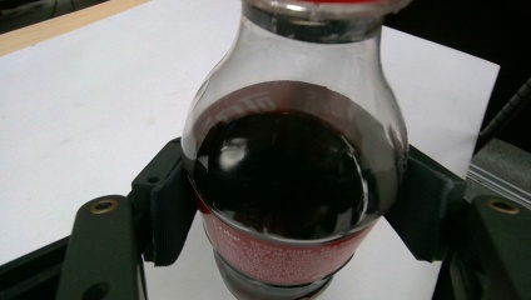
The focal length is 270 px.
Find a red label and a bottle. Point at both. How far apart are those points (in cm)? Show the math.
Red label: at (284, 264), depth ≈ 7.9 cm
Bottle: at (296, 139), depth ≈ 6.7 cm
Difference in the image plane ≈ 3.6 cm
Depth difference = 7.9 − 6.7 = 1.2 cm
Distance = √(difference in the image plane² + depth difference²) = √(3.6² + 1.2²) = 3.8 cm
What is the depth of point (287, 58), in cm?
6.1
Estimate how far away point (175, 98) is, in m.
0.296
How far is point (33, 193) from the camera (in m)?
0.213
